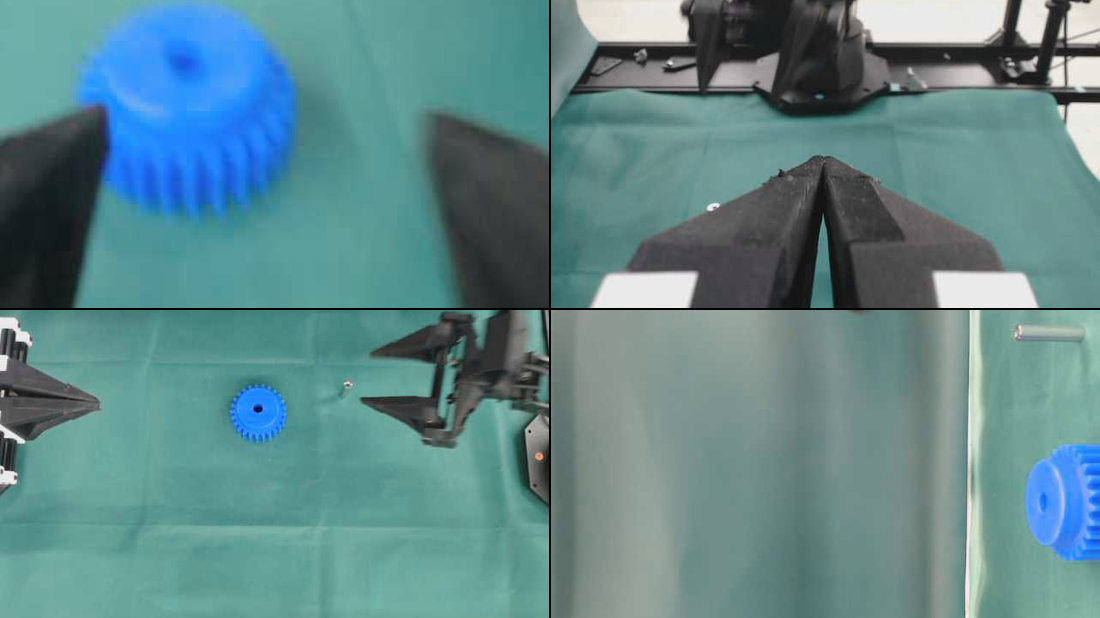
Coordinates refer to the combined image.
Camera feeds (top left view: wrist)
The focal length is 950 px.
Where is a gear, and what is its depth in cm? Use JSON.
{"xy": [190, 107], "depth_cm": 32.4}
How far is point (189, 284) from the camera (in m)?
0.325
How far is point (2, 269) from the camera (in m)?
0.104
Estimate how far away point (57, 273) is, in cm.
12.9
